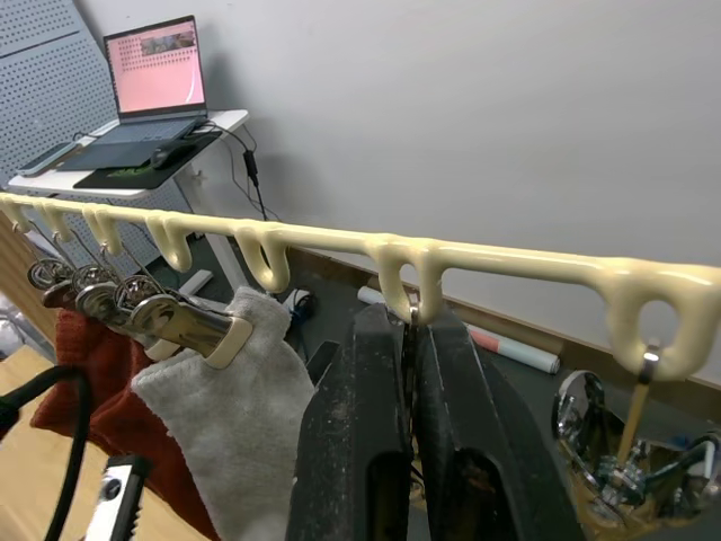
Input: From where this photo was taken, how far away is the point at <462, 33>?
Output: 76.3 cm
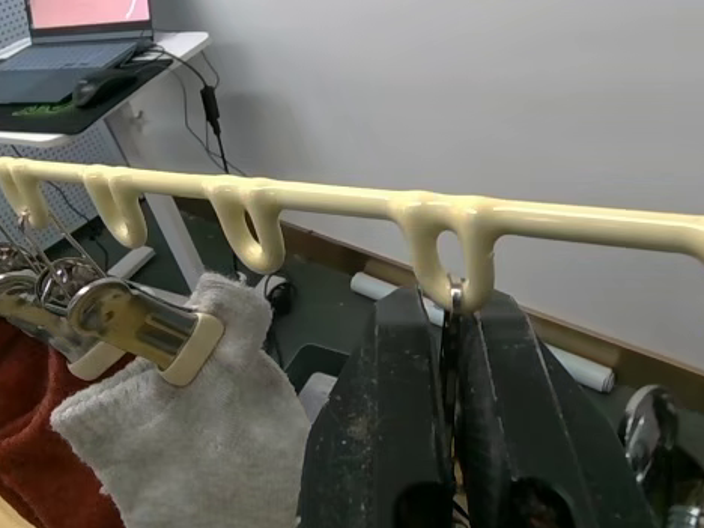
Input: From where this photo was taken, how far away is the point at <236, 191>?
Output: 9.8 cm
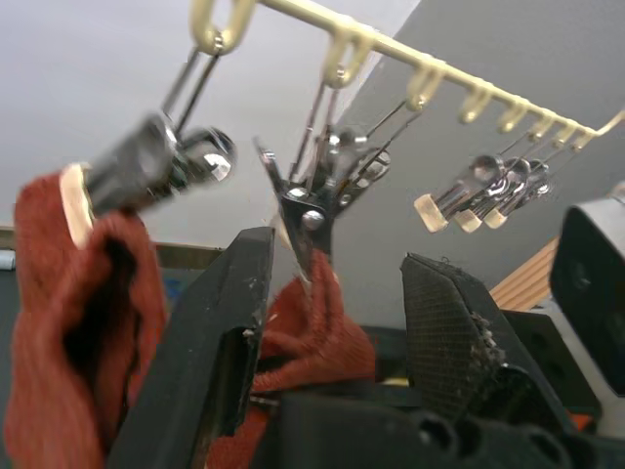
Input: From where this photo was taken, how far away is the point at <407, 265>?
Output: 11.0 cm
